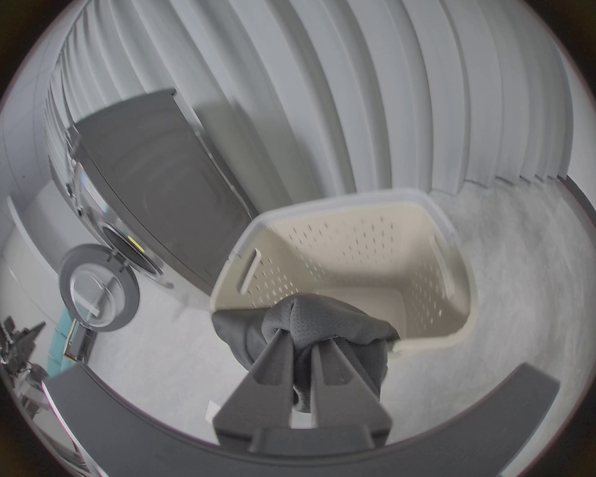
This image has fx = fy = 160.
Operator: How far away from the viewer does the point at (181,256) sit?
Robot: roughly 396 mm
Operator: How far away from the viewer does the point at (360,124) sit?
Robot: roughly 514 mm
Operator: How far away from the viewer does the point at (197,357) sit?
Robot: roughly 546 mm
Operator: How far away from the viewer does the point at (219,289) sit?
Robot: roughly 274 mm
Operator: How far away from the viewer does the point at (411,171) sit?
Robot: roughly 597 mm
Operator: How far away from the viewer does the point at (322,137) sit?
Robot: roughly 566 mm
